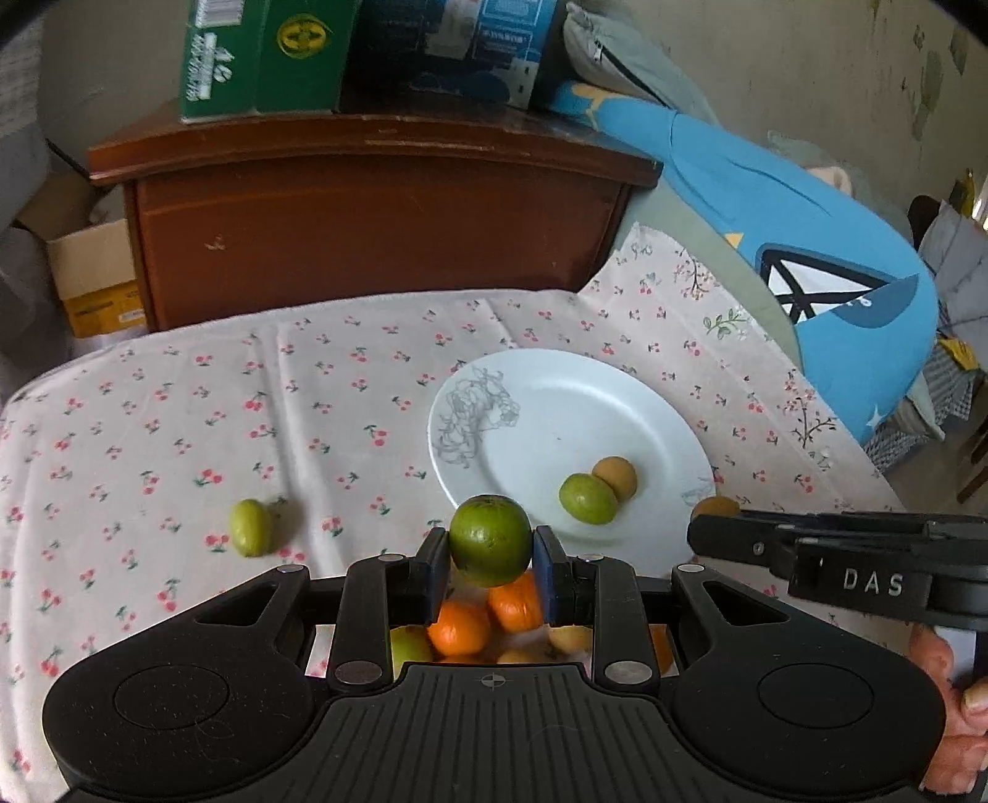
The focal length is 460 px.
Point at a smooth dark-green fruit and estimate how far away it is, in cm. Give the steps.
Position in the image: (489, 540)
Edge pixels: (486, 495), (496, 586)
Apparent size = sqrt((496 - 486)**2 + (586 - 495)**2) = 92 px
Actual size ~ 3.0 cm
Depth = focal length * actual size / apparent size = 460 * 3.0 / 92 = 15.0 cm
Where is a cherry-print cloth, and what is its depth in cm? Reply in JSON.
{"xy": [155, 433], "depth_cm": 24.8}
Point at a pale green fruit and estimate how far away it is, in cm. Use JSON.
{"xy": [251, 527], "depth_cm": 21.0}
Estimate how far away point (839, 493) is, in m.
0.297
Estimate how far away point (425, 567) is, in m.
0.112
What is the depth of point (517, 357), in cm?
36.4
